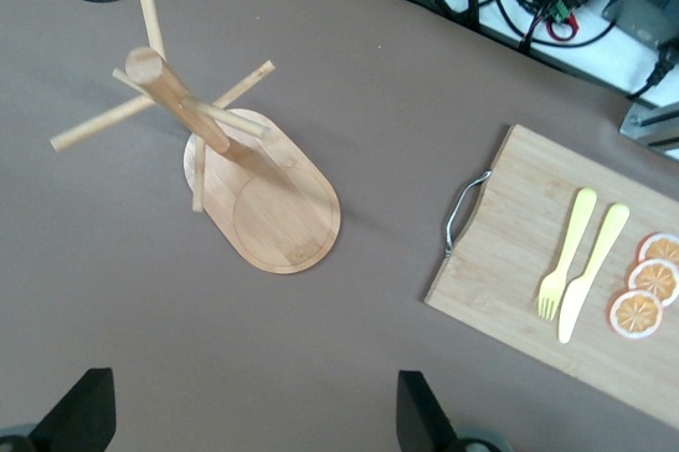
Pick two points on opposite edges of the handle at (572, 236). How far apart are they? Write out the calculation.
Actual size ≈ 9.8 cm
Endpoints: (562, 269), (589, 189)
Size in the image = √((589 − 562)² + (269 − 189)²) = 84 px
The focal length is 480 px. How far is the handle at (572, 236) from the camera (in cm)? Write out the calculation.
Depth = focal length × actual size / size in the image = 480 × 9.8 / 84 = 56.0 cm
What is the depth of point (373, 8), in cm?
59.2
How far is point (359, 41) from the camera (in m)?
0.592
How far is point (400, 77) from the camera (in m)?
0.588
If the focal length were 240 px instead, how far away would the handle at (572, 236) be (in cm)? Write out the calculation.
Depth = focal length × actual size / size in the image = 240 × 9.8 / 84 = 28.0 cm
